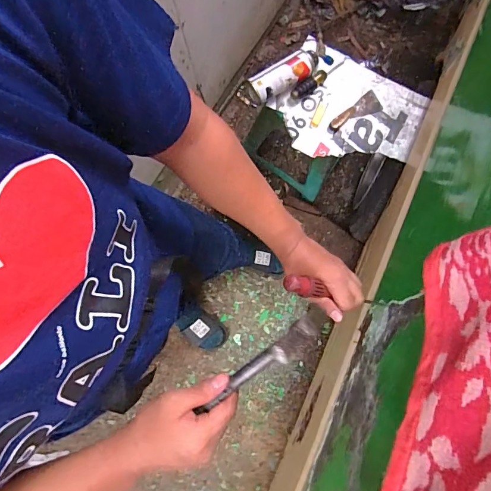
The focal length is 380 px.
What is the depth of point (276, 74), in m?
0.904
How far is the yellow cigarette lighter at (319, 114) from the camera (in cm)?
96.4
